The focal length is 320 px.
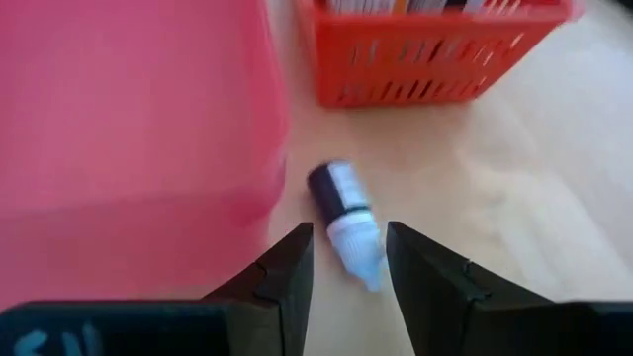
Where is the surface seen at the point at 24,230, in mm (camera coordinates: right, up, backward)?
(-111, -19, -119)

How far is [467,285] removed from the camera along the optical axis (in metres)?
0.063

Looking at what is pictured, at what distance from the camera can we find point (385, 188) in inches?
5.63

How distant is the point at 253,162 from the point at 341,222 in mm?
53

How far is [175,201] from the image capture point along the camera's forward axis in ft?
0.429

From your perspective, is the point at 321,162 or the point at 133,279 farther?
the point at 321,162

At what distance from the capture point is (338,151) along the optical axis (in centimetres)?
15.2

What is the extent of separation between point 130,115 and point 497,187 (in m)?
0.179

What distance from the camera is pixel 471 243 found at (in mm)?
131

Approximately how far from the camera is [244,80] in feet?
0.571

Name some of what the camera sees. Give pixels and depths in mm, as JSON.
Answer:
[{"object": "small dark dropper bottle", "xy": [345, 220], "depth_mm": 115}]

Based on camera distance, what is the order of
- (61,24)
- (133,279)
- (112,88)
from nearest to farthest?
(133,279) → (112,88) → (61,24)

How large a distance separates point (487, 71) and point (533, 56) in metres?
0.097

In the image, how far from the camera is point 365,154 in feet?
0.502

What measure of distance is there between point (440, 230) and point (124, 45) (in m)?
0.197

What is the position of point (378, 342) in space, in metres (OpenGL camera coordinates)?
(0.020, -0.055, -0.108)

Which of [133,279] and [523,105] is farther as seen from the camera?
[523,105]

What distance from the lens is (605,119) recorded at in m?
0.182
